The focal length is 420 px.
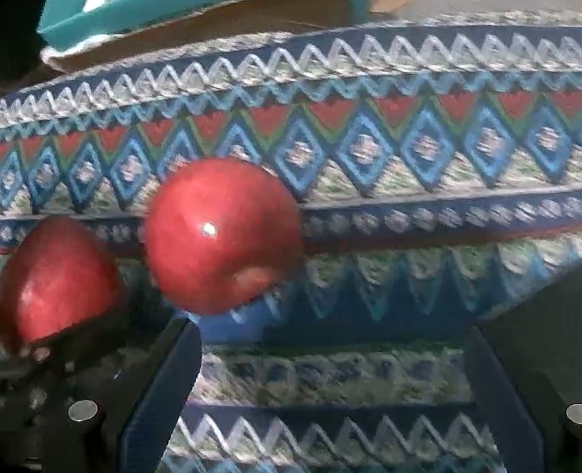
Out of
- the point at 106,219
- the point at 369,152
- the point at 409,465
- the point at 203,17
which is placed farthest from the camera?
the point at 203,17

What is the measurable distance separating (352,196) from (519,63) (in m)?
0.13

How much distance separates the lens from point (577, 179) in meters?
0.19

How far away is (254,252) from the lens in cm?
16.6

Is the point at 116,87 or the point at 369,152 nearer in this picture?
the point at 369,152

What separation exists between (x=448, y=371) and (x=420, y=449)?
4.1cm

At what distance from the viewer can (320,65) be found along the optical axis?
0.744ft

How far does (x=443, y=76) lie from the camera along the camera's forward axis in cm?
21.6

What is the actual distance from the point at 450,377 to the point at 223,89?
0.655 ft

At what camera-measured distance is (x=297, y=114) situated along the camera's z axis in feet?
0.76

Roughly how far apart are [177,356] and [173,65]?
0.673 ft

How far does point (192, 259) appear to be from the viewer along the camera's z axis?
16.9 cm

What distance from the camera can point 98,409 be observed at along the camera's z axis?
78mm

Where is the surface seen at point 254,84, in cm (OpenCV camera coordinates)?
(-2.2, -8.7, 23.4)

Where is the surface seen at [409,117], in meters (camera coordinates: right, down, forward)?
(0.065, -0.066, 0.222)

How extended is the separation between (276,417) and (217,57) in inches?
8.10

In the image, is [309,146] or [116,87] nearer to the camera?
[309,146]

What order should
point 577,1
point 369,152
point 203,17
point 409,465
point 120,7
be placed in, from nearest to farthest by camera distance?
point 409,465 < point 369,152 < point 120,7 < point 203,17 < point 577,1

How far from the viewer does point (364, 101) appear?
8.89 inches

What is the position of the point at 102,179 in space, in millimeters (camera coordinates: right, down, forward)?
(-122, -35, 254)

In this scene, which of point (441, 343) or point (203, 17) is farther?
point (203, 17)

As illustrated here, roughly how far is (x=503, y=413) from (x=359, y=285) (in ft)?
0.43

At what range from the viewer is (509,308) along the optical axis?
0.18 meters
